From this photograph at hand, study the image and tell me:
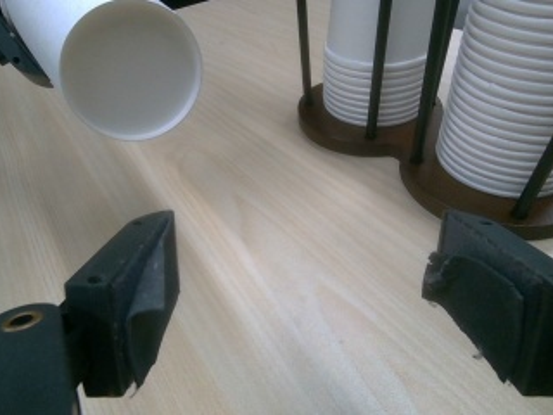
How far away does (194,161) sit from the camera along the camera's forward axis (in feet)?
0.896

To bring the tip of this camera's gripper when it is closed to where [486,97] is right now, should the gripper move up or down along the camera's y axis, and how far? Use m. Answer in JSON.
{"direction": "up", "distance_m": 0.059}

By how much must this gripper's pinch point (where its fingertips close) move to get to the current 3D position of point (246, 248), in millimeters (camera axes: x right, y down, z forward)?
(-24, 16, 97)

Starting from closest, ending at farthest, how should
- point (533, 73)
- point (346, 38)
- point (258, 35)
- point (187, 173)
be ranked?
1. point (533, 73)
2. point (346, 38)
3. point (187, 173)
4. point (258, 35)

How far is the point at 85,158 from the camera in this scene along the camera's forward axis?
0.288 metres

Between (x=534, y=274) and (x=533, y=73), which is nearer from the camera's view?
(x=534, y=274)

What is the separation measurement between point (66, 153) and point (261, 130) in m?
0.157

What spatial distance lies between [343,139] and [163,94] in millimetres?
142

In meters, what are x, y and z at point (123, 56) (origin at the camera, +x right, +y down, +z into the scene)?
(-0.055, -0.055, 0.134)

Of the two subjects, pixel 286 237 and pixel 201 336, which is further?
pixel 286 237

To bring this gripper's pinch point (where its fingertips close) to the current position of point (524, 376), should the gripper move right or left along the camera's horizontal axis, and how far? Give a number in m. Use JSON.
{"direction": "right", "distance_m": 0.039}

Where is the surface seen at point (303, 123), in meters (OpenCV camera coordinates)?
(0.020, -0.063, 0.282)

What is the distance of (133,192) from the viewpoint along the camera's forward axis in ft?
0.831

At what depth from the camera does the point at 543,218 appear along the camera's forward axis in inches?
7.67

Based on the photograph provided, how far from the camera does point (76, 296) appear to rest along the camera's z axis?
6.3 cm

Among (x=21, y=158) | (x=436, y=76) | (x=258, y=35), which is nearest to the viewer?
(x=436, y=76)

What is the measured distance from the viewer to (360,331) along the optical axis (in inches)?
6.60

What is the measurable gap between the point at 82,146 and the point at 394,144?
0.242 m

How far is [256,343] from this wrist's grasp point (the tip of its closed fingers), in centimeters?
7.9

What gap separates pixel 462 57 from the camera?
19.1cm

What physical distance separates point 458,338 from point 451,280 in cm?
9.0

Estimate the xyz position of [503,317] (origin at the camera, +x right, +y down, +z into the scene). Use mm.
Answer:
(44, 21, 73)

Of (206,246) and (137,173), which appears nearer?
(206,246)

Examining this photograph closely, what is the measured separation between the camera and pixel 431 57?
18.9 centimetres

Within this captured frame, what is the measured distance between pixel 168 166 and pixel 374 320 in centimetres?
17.8

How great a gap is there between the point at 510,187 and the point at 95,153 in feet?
0.930

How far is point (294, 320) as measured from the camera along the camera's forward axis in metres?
0.174
